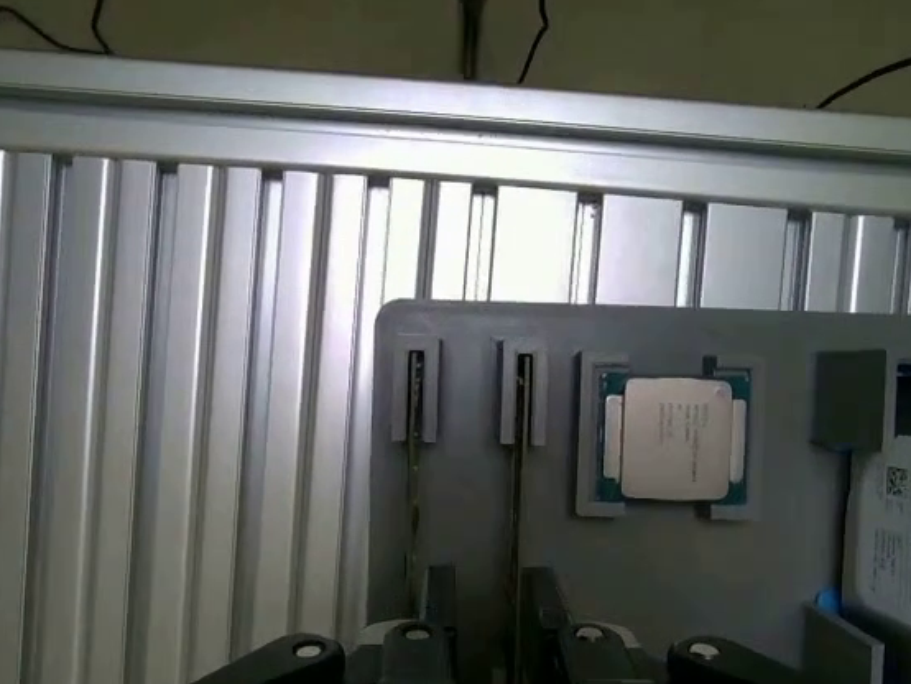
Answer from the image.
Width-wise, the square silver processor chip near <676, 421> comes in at 38 millimeters.
